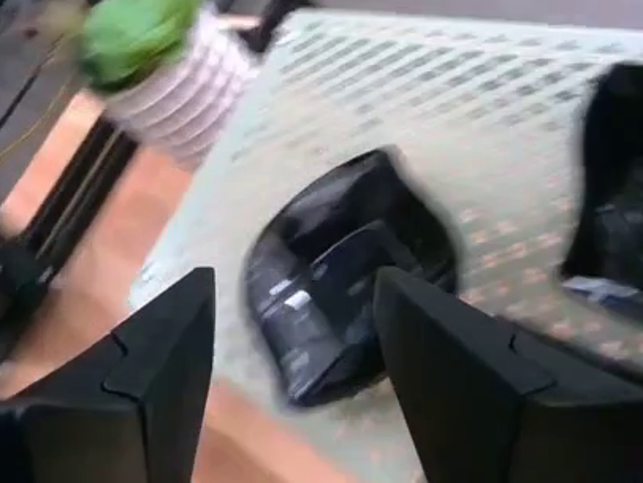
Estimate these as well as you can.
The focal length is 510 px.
TCP lateral offset to the plant at x=152, y=53 = Left: 86 millimetres.
the plant at x=152, y=53 along-axis distance ahead of gripper = 311 millimetres.
the plant at x=152, y=53 up/down offset (gripper frame) = Up: 22 millimetres.
